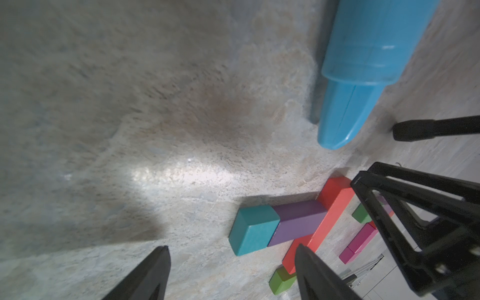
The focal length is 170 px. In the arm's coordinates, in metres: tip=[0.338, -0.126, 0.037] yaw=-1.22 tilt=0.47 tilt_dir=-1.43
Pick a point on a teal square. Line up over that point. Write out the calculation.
Teal square: at (255, 228)
Going straight down, the gripper lands at: (218, 218)
Error right in the image ≈ 0.020 m
Error up in the image ≈ -0.004 m
Image right, in the arm's axes = (cos(yaw), sin(yaw)) = (cos(-1.22), sin(-1.22)) = (0.344, -0.939)
Image up, in the arm's axes = (-sin(yaw), cos(yaw)) = (0.939, 0.344)
Move = error right × image right + error up × image up = 0.020 × (0.344, -0.939) + (-0.004) × (0.939, 0.344) = (0.003, -0.020) m
Target = tip + move = (0.338, -0.126) + (0.003, -0.020) = (0.341, -0.146) m
Distance to move = √(0.003² + (-0.020)²) = 0.02022 m
Lined up to begin with (within 0.02 m)? 0.02022 ≥ 0.02, so no
